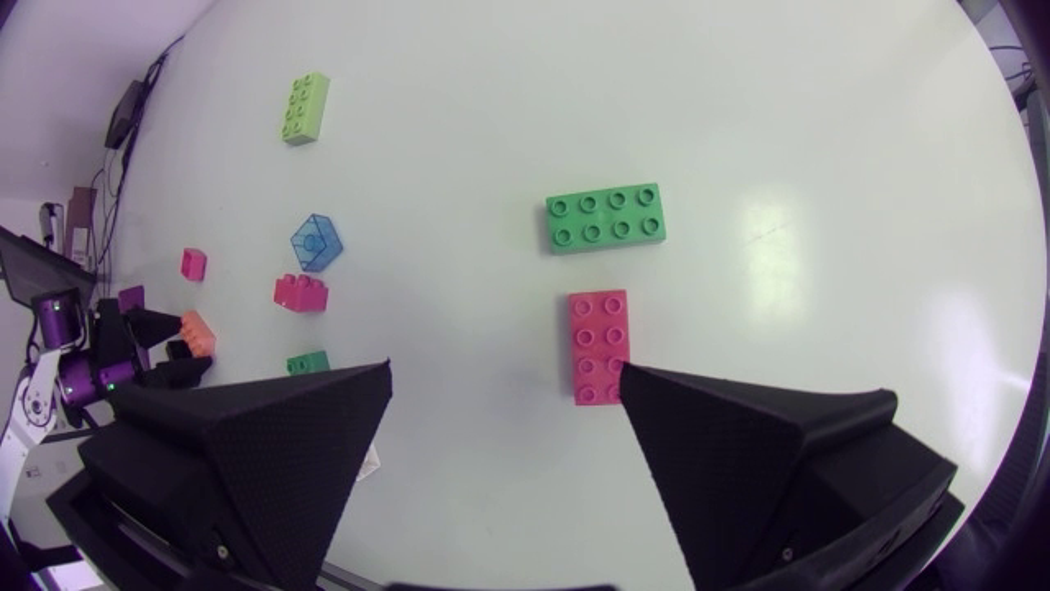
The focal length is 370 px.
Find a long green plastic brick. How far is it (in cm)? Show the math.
Position in the image: (607, 219)
Edges: (548, 226), (662, 211)
Apparent size = sqrt((662 - 548)**2 + (226 - 211)**2) = 115 px
Real size ~ 6.3 cm
Depth = focal length * real size / apparent size = 370 * 6.3 / 115 = 20.3 cm
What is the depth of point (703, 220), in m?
0.20
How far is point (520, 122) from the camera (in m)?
0.23
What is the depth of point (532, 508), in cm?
22.0
